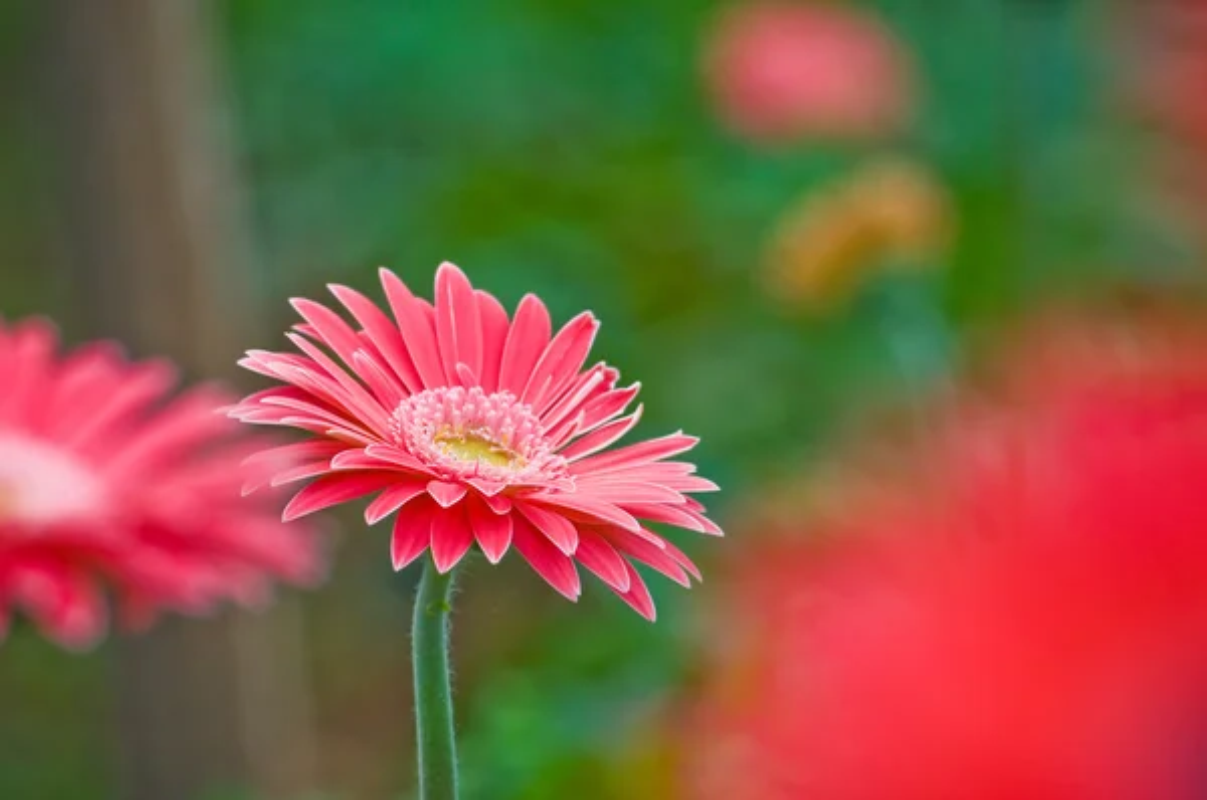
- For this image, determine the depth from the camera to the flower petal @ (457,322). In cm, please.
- about 42.7 centimetres
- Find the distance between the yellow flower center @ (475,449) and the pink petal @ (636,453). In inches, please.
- about 1.1 inches
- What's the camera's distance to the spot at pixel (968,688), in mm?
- about 309 millimetres
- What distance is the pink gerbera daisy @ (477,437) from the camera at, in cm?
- about 41.6 centimetres
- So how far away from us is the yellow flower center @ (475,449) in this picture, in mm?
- about 414 millimetres
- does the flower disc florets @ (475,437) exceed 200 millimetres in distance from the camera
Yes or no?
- yes
